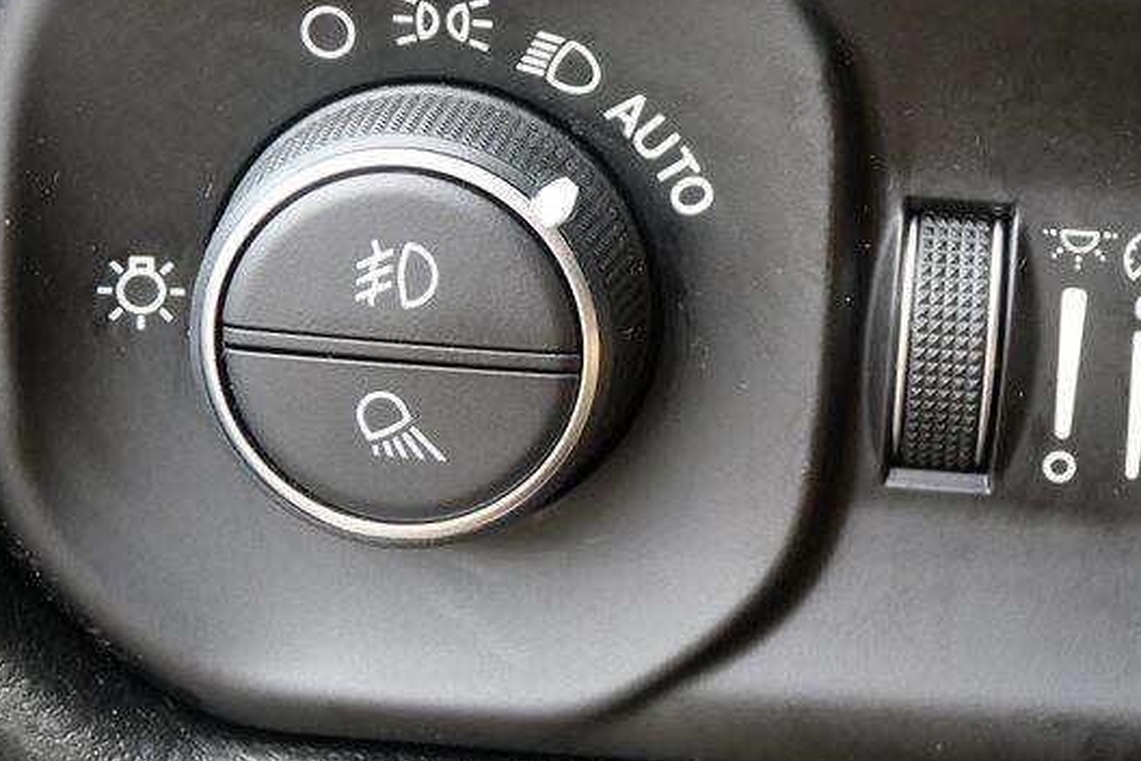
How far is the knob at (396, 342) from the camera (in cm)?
23.5
